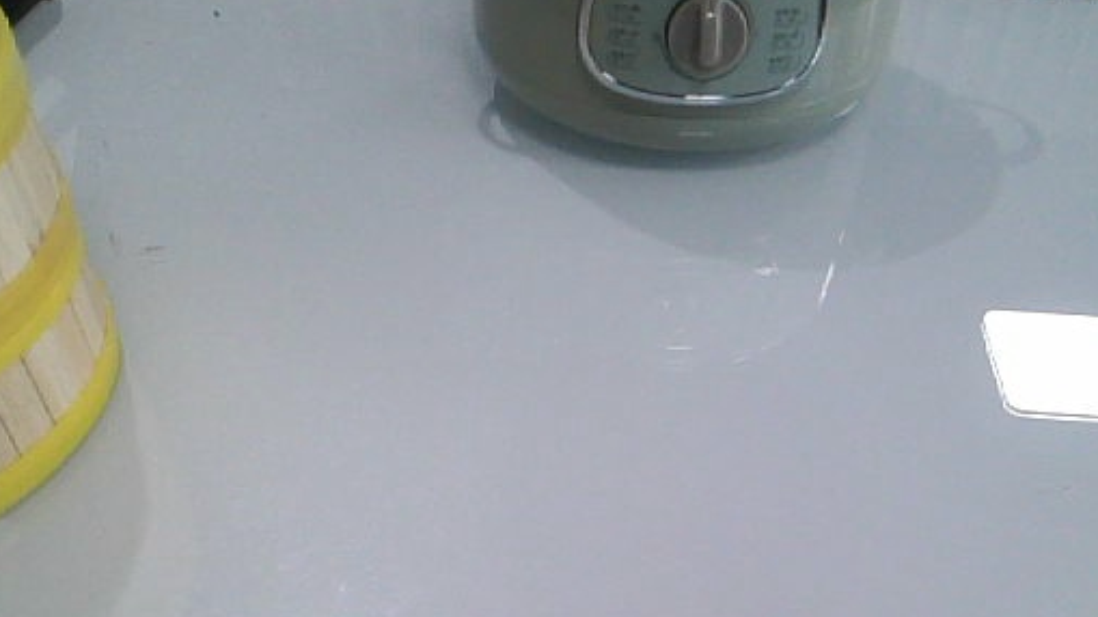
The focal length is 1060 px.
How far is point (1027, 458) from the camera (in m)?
0.439
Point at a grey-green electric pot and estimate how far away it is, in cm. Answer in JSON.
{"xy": [671, 42], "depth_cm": 51.8}
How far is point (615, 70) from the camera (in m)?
0.536
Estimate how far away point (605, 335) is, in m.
0.481
